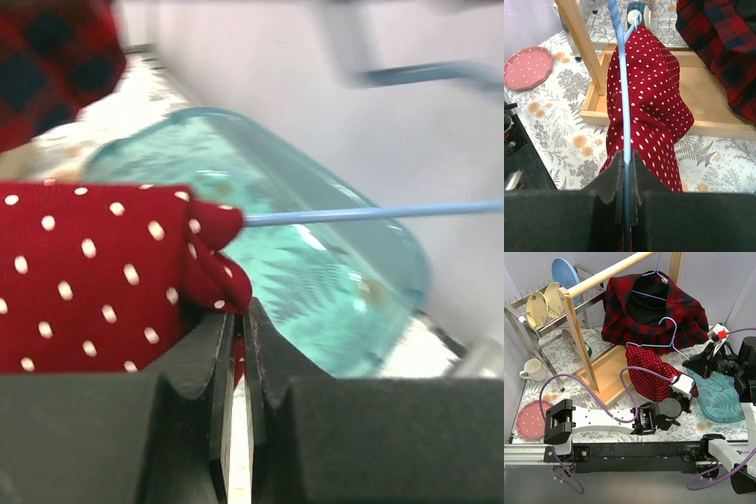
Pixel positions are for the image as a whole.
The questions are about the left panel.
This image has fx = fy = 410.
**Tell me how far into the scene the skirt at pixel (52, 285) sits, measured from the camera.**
12.4 cm.

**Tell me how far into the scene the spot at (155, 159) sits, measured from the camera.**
57.2 cm.

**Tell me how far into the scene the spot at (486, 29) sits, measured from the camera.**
36.6 cm.

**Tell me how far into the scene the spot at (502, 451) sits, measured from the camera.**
3.1 cm.

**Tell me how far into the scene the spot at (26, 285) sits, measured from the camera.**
12.5 cm.

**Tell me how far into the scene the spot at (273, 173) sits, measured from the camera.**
58.1 cm.

